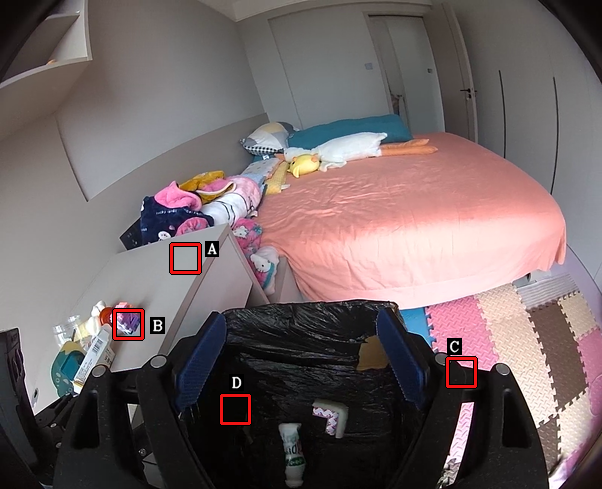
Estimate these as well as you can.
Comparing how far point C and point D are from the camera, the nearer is point C.
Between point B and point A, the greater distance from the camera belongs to point A.
